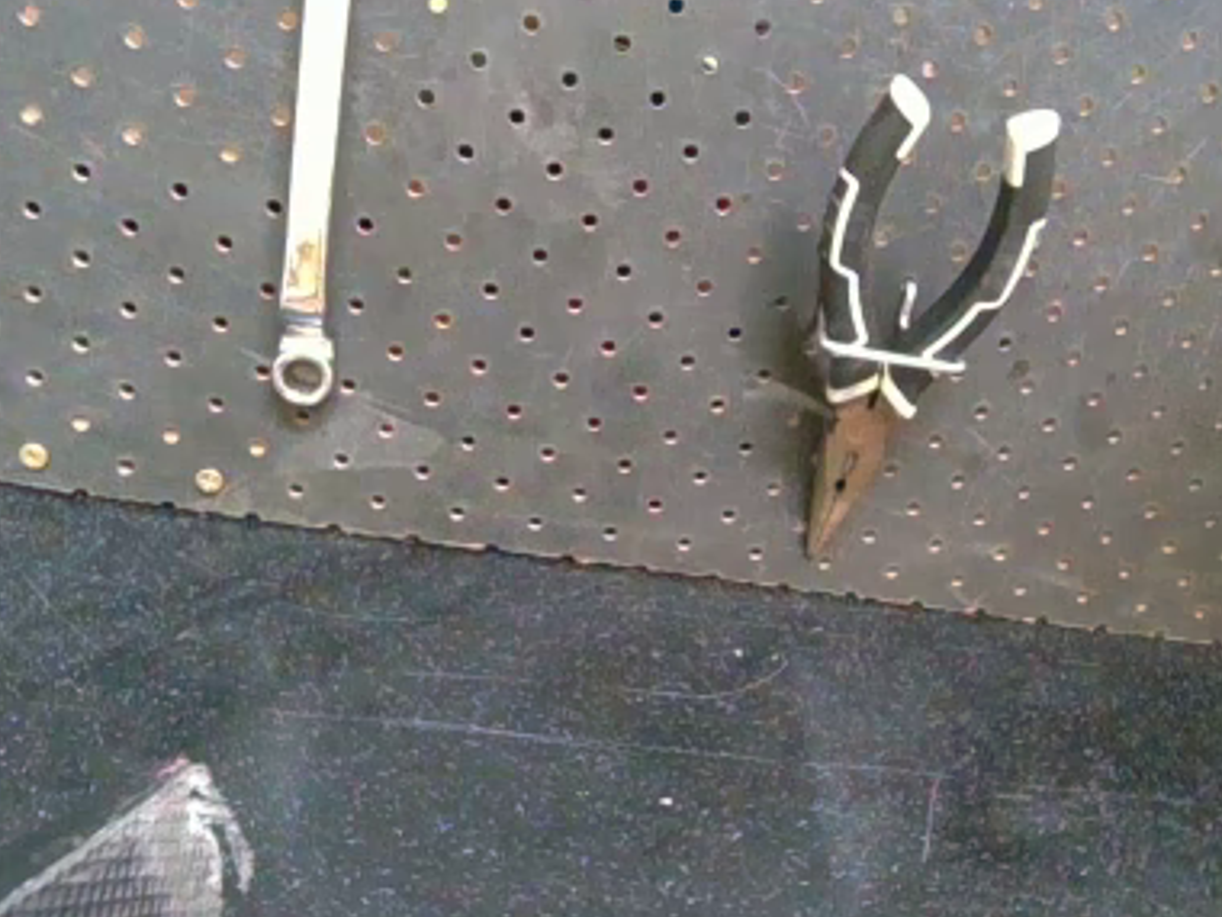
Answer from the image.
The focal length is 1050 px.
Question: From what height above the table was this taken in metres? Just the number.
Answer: 0.234

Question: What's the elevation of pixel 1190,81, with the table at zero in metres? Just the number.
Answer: 0.201

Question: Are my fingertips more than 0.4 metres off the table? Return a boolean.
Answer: false

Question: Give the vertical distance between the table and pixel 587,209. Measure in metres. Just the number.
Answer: 0.123

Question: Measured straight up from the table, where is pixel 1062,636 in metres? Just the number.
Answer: 0.000

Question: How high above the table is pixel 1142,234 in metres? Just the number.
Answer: 0.153

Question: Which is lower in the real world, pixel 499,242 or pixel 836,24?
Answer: pixel 499,242

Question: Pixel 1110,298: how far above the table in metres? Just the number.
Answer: 0.131

